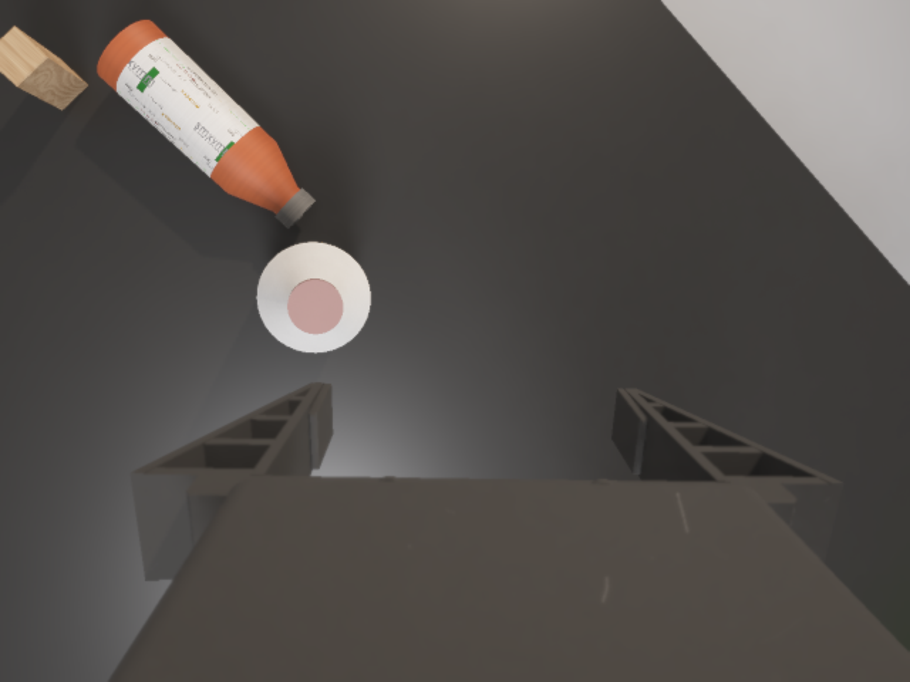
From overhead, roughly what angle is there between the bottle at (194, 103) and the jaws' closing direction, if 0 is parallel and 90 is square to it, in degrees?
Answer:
roughly 43 degrees
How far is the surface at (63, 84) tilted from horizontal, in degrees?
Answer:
roughly 90 degrees
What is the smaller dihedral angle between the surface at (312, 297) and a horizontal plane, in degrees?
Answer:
roughly 0 degrees
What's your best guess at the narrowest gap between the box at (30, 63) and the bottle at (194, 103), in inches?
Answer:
roughly 0.6 inches
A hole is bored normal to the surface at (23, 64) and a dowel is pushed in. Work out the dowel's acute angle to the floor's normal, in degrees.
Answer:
roughly 1 degree
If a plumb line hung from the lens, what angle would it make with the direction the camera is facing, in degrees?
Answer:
roughly 17 degrees
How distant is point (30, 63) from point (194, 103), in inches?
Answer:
roughly 3.6 inches
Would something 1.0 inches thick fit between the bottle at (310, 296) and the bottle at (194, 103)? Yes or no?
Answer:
no
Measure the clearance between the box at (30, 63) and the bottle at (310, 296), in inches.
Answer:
roughly 6.9 inches
